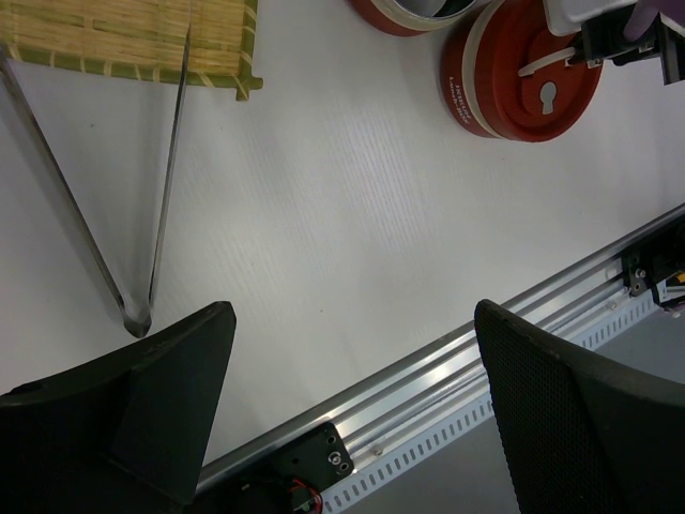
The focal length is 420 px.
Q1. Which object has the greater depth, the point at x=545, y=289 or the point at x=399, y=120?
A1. The point at x=545, y=289, I'd say.

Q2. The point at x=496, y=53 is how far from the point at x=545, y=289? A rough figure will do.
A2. Straight line: 29 cm.

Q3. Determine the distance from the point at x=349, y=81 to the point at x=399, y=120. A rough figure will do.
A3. I get 6 cm.

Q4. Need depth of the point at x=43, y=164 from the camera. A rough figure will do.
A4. 28 cm or so.

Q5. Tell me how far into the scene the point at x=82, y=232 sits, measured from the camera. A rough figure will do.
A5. It's about 30 cm away.

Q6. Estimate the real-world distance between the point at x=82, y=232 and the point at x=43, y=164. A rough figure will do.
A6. About 5 cm.

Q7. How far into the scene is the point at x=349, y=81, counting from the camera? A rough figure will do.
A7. The depth is 34 cm.

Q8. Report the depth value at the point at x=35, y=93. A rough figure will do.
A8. Its depth is about 27 cm.

